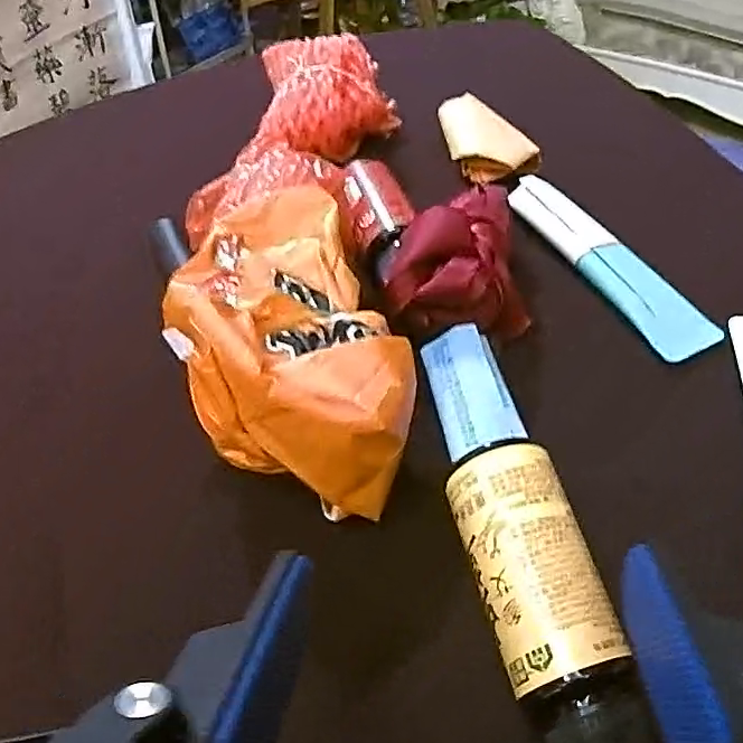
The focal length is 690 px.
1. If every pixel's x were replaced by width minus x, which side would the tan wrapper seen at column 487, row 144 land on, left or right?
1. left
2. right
1.
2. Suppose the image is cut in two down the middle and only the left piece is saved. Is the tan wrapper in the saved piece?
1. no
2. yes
1.
